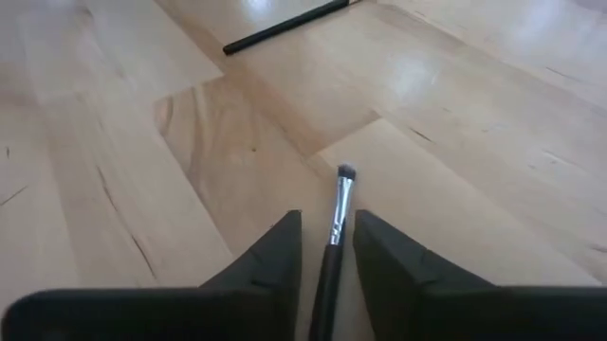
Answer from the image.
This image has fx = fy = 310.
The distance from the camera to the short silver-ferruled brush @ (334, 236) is 10.1 cm.
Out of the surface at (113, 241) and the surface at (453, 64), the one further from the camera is the surface at (453, 64).
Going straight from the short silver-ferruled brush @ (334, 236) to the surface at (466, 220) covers 4.5 cm.
